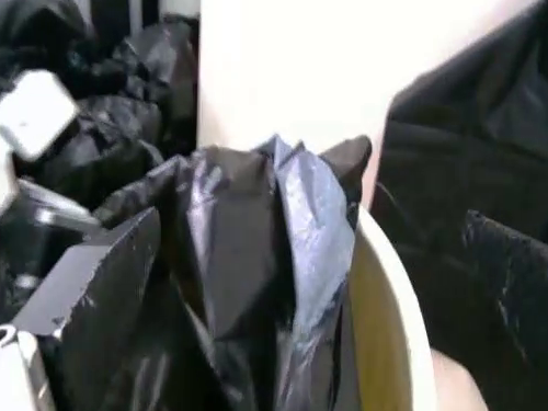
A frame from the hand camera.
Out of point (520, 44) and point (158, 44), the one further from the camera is point (158, 44).
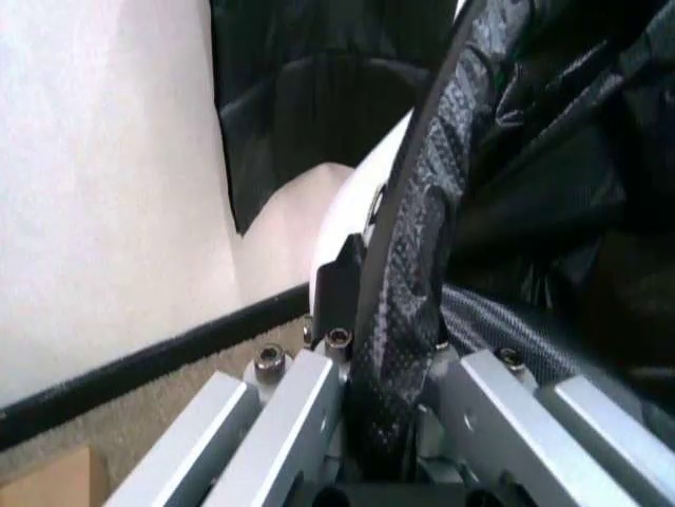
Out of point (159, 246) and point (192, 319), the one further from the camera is point (192, 319).
